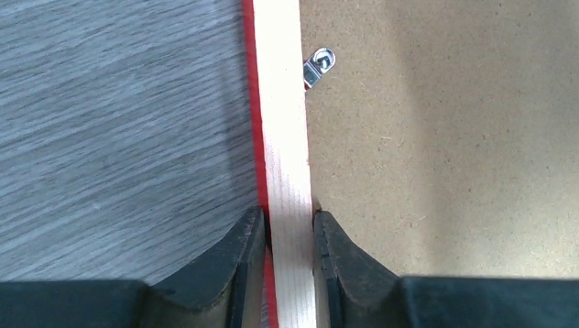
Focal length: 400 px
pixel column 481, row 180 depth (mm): 170
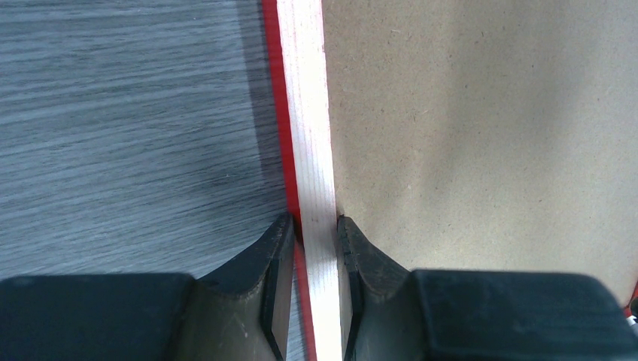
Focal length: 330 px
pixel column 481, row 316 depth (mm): 31
